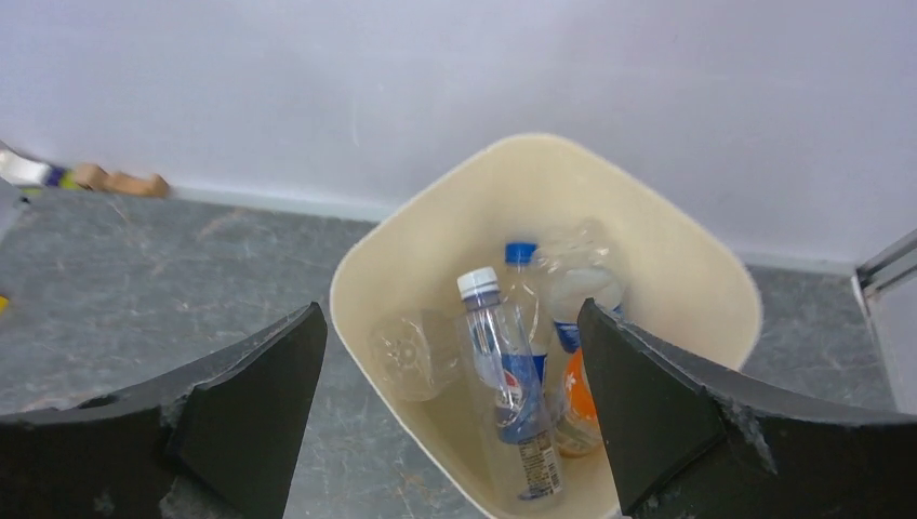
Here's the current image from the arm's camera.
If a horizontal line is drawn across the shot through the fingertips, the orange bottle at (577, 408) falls below it.
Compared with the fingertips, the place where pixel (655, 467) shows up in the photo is lower.
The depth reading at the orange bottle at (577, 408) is 33.1 cm.
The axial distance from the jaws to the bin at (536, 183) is 17.2 cm.
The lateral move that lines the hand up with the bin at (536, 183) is 5.9 cm to the right.
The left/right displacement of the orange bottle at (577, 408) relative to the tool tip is 8.8 cm to the right.
